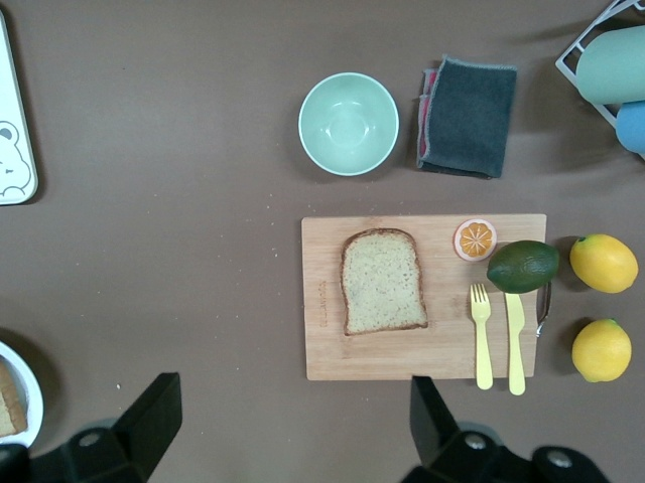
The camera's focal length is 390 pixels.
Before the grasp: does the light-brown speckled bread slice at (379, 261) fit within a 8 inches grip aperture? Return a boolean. true
